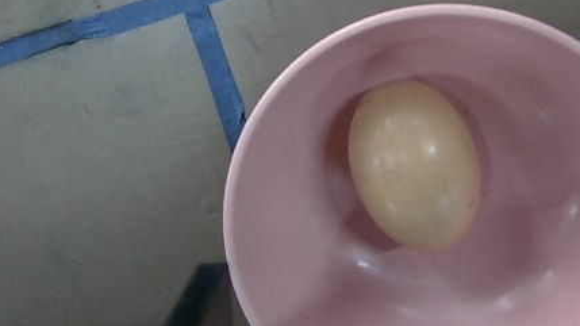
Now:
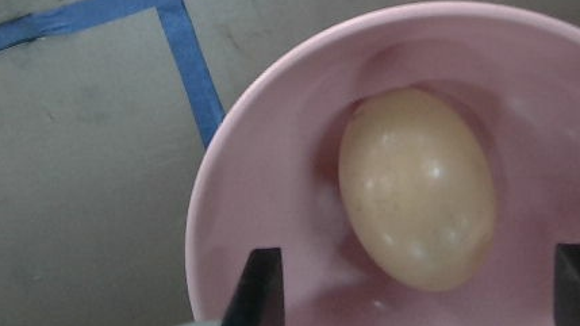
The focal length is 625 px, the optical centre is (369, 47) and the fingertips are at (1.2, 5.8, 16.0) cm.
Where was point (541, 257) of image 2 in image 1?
[521, 222]
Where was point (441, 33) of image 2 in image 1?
[435, 32]
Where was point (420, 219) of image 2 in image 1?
[419, 189]
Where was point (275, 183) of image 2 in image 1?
[294, 161]
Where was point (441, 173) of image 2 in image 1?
[436, 150]
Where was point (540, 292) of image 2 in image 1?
[520, 252]
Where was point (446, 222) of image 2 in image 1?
[440, 191]
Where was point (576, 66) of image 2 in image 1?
[548, 58]
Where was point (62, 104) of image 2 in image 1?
[98, 100]
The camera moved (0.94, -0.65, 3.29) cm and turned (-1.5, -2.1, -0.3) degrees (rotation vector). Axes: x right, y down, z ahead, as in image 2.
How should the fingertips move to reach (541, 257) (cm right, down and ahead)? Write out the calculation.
Match in image 1: (521, 222)
Lens distortion: small
Corrected for the turn = (521, 222) rotated by (1.5, 2.1, 0.3) degrees = (543, 207)
Parallax in y = 207 - 257 = -50 px
Pixels from centre = 207 - 47 = 160 px
Depth = (focal length * move down - pixels from centre * move ahead) / parallax = (625 * (-0.65) - 160 * 3.29) / (-50) = (-406.25 - 526.4) / (-50) = -932.65 / (-50) = 18.7 cm
Right of the camera = (x - centre x) * depth / focal length = (541 - 369) * 18.7 / 625 = 5.1 cm
Down from the camera = (y - centre y) * depth / focal length = (257 - 47) * 18.7 / 625 = 6.3 cm
Offset = (right, down, depth) - fingertips = (5.1, 6.3, 18.7) - (1.2, 5.8, 16.0) = (3.9, 0.5, 2.7) cm
Between the fingers? no
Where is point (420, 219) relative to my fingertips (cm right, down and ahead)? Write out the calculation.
Match in image 1: (419, 189)
Lens distortion: small
Corrected for the turn = (419, 189) rotated by (1.5, 2.1, 0.3) degrees = (441, 173)
Parallax in y = 173 - 219 = -46 px
Pixels from centre = 173 - 47 = 126 px
Depth = (focal length * move down - pixels from centre * move ahead) / parallax = (625 * (-0.65) - 126 * 3.29) / (-46) = (-406.25 - 414.54) / (-46) = -820.79 / (-46) = 17.8 cm
Right of the camera = (x - centre x) * depth / focal length = (420 - 369) * 17.8 / 625 = 1.5 cm
Down from the camera = (y - centre y) * depth / focal length = (219 - 47) * 17.8 / 625 = 4.9 cm
Offset = (right, down, depth) - fingertips = (1.5, 4.9, 17.8) - (1.2, 5.8, 16.0) = (0.3, -0.9, 1.8) cm
Between the fingers? no
